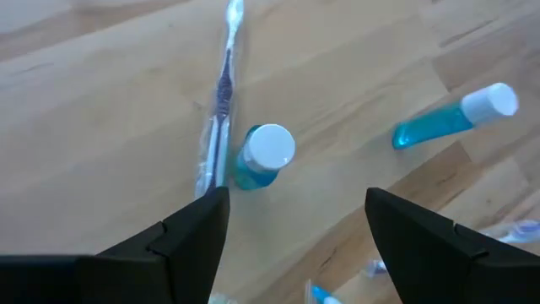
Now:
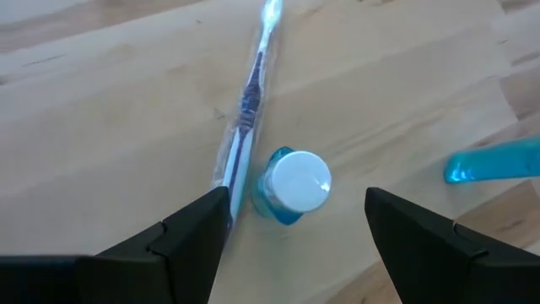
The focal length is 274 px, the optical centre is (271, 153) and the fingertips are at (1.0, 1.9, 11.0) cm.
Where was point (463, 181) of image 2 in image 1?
[408, 145]
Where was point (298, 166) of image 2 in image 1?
[269, 136]
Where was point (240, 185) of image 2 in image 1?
[223, 164]
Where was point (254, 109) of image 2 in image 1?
[228, 99]
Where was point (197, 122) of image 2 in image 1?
[178, 115]
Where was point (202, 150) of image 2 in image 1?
[185, 138]
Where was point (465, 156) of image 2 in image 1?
[408, 124]
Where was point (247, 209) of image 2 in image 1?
[230, 185]
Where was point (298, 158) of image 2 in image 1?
[267, 130]
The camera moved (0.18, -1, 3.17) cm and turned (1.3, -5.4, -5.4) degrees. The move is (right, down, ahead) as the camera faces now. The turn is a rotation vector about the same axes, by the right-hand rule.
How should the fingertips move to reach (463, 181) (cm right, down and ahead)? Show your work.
Match in image 1: (408, 145)
Lens distortion: small, but the shift is too small to rely on once the turn is undone
Estimated depth ≈ 20.2 cm
Right of the camera = (x - centre x) * depth / focal length = (463 - 271) * 20.2 / 274 = 14.2 cm
Down from the camera = (y - centre y) * depth / focal length = (181 - 153) * 20.2 / 274 = 2.1 cm
From the fingertips = (right, down, depth) - fingertips = (14.2, 2.1, 20.2) - (1.0, 1.9, 11.0) = (13.2, 0.2, 9.2) cm
If I closed now, would that point be between the fingertips? no
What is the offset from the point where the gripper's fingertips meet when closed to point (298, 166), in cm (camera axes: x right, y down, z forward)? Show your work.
Match in image 1: (269, 136)
Lens distortion: small
With the camera's turn undone = (269, 136) rotated by (-1.3, 5.4, 5.4) degrees = (296, 143)
Parallax in y = 143 - 166 = -23 px
Pixels from centre = 143 - 153 = -10 px
Depth = (focal length * move down - pixels from centre * move ahead) / parallax = (274 * (-1) - (-10) * 3.17) / (-23) = (-274 - (-31.7)) / (-23) = -242.3 / (-23) = 10.5 cm
Right of the camera = (x - centre x) * depth / focal length = (298 - 271) * 10.5 / 274 = 1.0 cm
Down from the camera = (y - centre y) * depth / focal length = (166 - 153) * 10.5 / 274 = 0.5 cm
From the fingertips = (right, down, depth) - fingertips = (1.0, 0.5, 10.5) - (1.0, 1.9, 11.0) = (0.0, -1.4, -0.5) cm
If I closed now, would that point be between the fingertips? maybe
